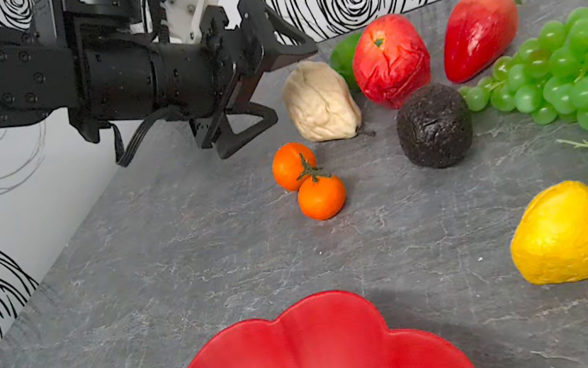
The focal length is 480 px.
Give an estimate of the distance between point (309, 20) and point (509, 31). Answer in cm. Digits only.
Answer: 35.8
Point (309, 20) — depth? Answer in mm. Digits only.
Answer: 748
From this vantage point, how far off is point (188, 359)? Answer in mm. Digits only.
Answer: 409
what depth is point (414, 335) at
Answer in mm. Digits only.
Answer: 248
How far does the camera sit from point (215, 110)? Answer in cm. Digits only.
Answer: 43.3
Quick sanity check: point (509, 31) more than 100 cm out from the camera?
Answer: No
